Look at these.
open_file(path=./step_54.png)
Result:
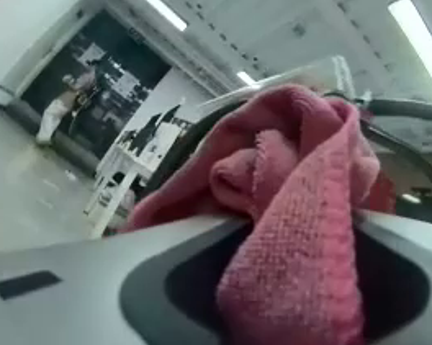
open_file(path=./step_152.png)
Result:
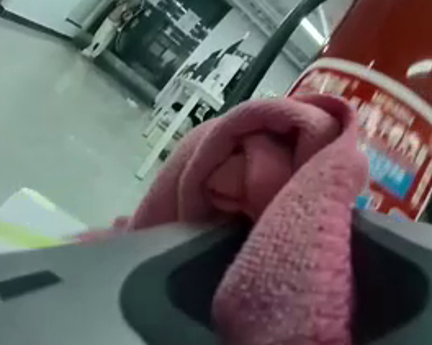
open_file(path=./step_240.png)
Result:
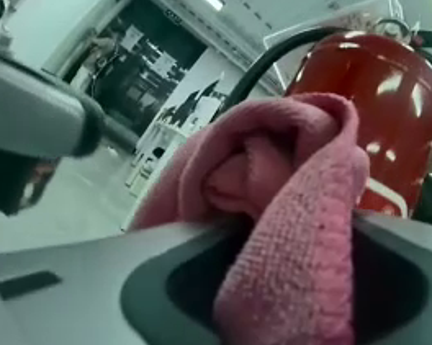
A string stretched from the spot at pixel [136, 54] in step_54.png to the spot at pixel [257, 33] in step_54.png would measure 3.05 m.
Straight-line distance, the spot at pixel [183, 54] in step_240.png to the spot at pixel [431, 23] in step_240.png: 4.75 m.
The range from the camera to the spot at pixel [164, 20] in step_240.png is 4.89 m.
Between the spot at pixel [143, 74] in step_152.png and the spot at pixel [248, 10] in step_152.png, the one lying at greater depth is the spot at pixel [143, 74] in step_152.png.
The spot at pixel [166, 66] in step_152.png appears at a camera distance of 5.02 m.
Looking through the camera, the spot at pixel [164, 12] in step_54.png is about 3.13 m away.
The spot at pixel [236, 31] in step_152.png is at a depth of 4.70 m.
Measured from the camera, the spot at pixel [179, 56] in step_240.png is 5.13 m away.
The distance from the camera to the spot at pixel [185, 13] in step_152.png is 4.60 m.
